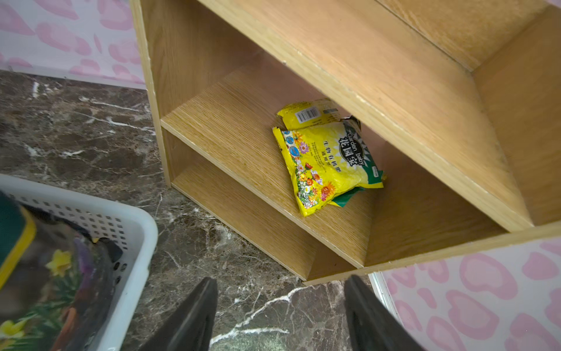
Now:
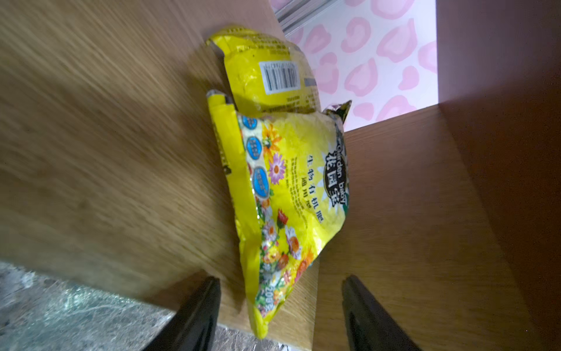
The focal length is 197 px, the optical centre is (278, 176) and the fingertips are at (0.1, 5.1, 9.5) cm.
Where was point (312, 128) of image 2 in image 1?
[323, 129]
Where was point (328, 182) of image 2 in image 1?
[345, 153]
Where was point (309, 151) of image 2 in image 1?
[323, 139]
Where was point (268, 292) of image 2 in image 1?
[305, 195]
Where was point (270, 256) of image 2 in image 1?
[301, 178]
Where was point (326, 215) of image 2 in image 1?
[345, 169]
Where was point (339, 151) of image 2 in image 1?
[351, 136]
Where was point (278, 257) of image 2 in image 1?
[306, 179]
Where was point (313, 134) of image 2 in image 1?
[324, 131]
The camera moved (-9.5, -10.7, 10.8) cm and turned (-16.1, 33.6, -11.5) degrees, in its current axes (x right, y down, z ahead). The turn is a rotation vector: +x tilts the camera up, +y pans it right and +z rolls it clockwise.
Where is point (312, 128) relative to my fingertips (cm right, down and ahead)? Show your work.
Match in image 1: (323, 129)
Lens distortion: small
With the camera's turn undone = (323, 129) rotated by (16.1, -33.6, 11.5) degrees = (218, 60)
Disparity in x = 218 - 312 = -94 px
Pixels from centre = 218 - 278 = -60 px
Depth = (focal length * move right - pixels from centre * move ahead) / disparity = (197 * (-9.5) - (-60) * 10.8) / (-94) = (-1871.5 - (-648)) / (-94) = -1223.5 / (-94) = 13.0 cm
Right of the camera ~ 2.3 cm
Down from the camera ~ -3.0 cm
From the fingertips = (right, down, depth) - fingertips = (2.3, -3.0, 13.0) - (0.1, 5.1, 9.5) = (2.2, -8.1, 3.5) cm
Is that point where the fingertips would close? no
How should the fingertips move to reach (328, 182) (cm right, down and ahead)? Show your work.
Match in image 1: (345, 153)
Lens distortion: small
With the camera's turn undone = (345, 153) rotated by (16.1, -33.6, 11.5) degrees = (236, 96)
Disparity in x = 236 - 328 = -92 px
Pixels from centre = 236 - 278 = -42 px
Depth = (focal length * move right - pixels from centre * move ahead) / disparity = (197 * (-9.5) - (-42) * 10.8) / (-92) = (-1871.5 - (-453.6)) / (-92) = -1417.9 / (-92) = 15.4 cm
Right of the camera = (x - centre x) * depth / focal length = (328 - 278) * 15.4 / 197 = 3.9 cm
Down from the camera = (y - centre y) * depth / focal length = (182 - 176) * 15.4 / 197 = 0.5 cm
From the fingertips = (right, down, depth) - fingertips = (3.9, 0.5, 15.4) - (0.1, 5.1, 9.5) = (3.8, -4.6, 5.9) cm
Is that point where the fingertips would close? no
